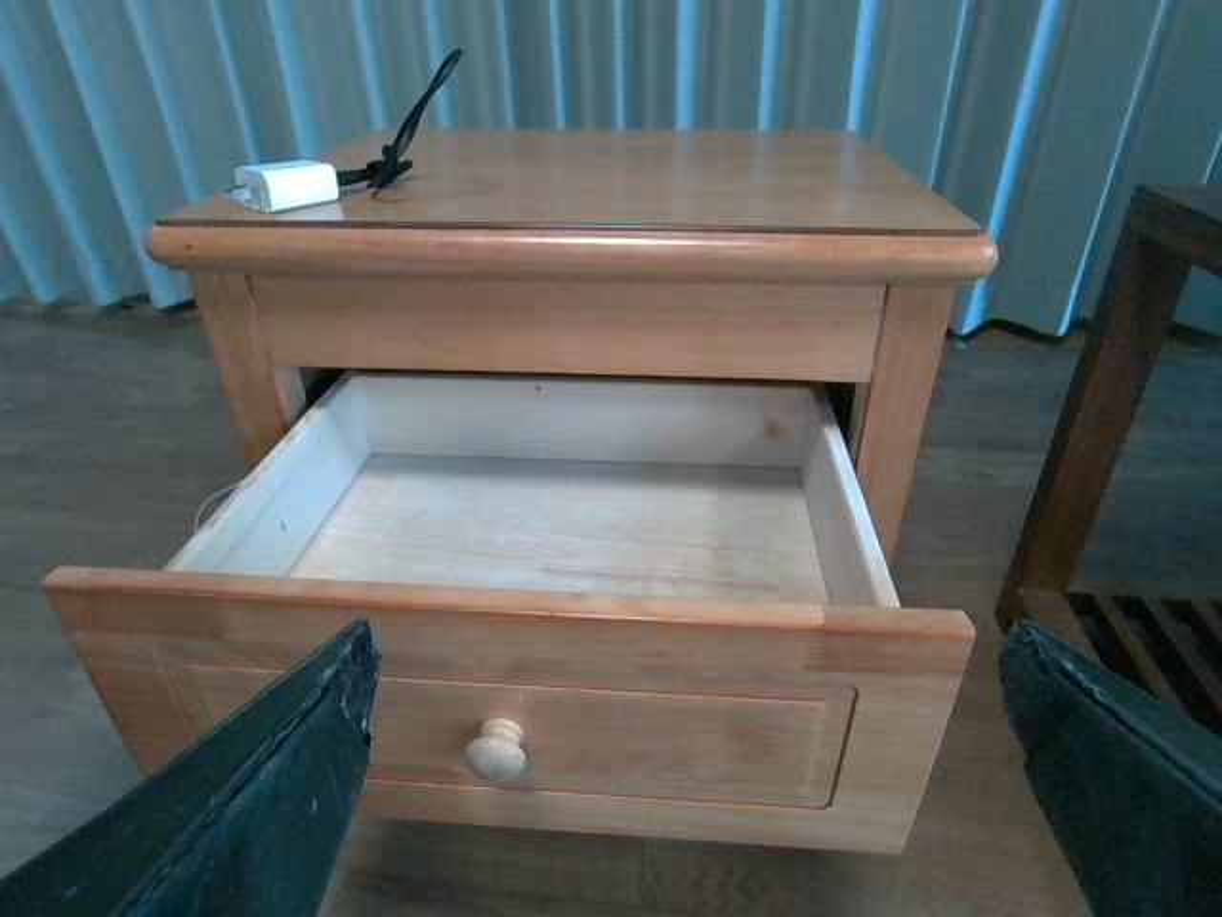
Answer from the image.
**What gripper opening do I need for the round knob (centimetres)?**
~2.4 centimeters.

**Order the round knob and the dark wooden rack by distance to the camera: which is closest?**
The round knob.

